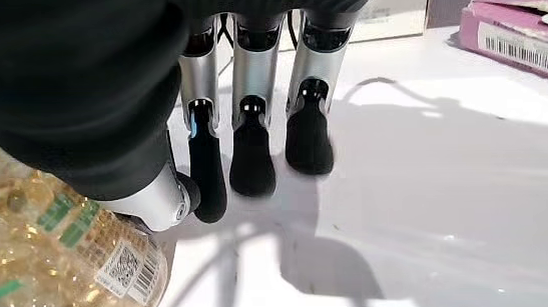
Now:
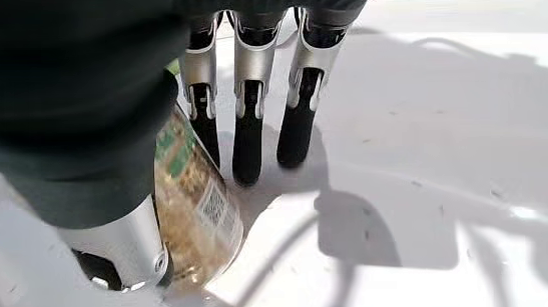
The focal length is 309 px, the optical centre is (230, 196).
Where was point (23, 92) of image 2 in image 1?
on the gripper
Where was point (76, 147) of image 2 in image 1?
on the gripper
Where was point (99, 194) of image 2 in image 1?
on the gripper
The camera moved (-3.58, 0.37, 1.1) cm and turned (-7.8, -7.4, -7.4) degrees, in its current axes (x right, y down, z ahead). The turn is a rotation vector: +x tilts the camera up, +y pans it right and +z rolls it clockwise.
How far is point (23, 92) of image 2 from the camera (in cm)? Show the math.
Same point in image 1: it moves with the camera, so can't triangulate
Estimated depth ≈ 4.1 cm
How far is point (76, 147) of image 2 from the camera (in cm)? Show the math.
Same point in image 1: it moves with the camera, so can't triangulate
Estimated depth ≈ 4.8 cm
